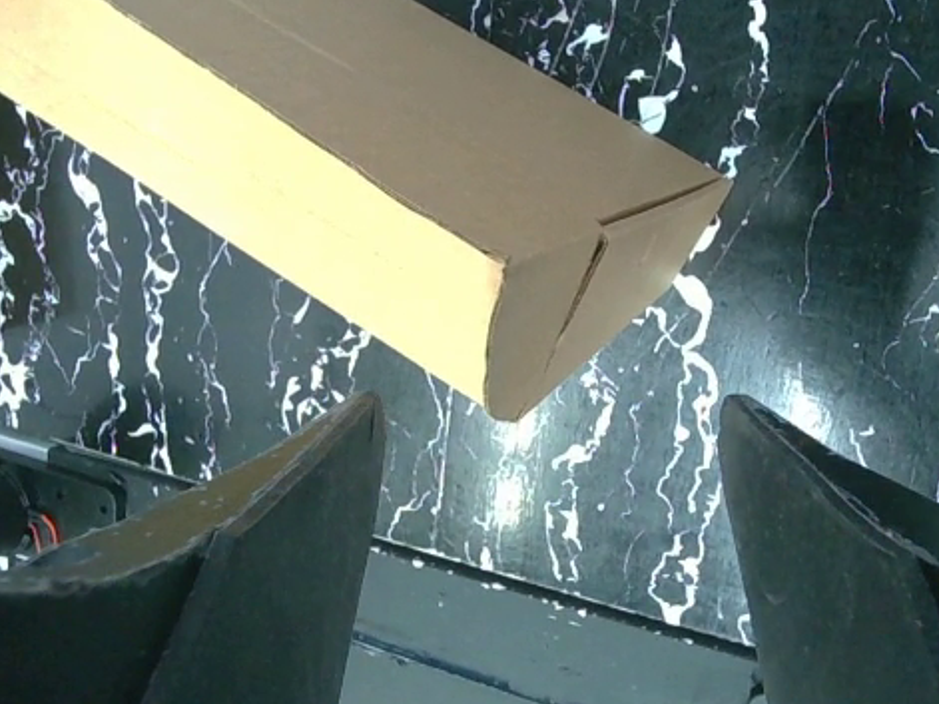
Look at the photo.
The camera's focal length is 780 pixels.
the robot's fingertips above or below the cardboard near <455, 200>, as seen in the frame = Below
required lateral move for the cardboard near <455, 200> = Left
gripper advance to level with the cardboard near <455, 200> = 6.1 centimetres
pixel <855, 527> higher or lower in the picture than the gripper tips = Lower
